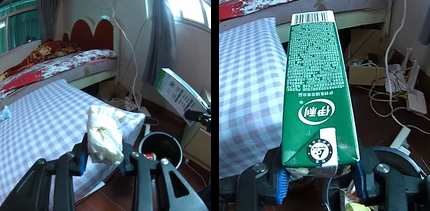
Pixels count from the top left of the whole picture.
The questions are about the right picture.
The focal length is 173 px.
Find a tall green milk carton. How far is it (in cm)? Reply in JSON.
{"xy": [318, 91], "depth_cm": 9.6}
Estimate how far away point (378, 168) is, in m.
0.075
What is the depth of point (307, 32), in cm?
12.5
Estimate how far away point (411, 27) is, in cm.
82.5
